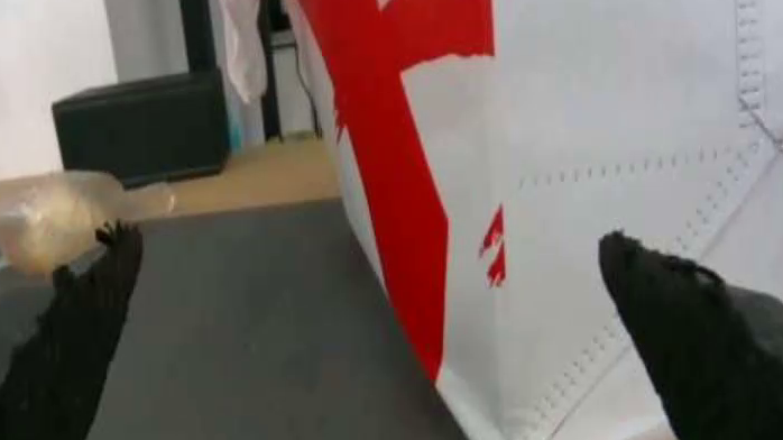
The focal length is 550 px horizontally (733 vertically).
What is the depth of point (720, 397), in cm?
8.8
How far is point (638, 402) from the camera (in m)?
0.215
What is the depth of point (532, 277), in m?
0.203
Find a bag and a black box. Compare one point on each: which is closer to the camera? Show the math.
Bag: at (570, 40), depth ~ 18.5 cm
Black box: at (148, 130), depth ~ 69.1 cm
Compare the depths: 18.5 < 69.1
Closer to the camera: bag
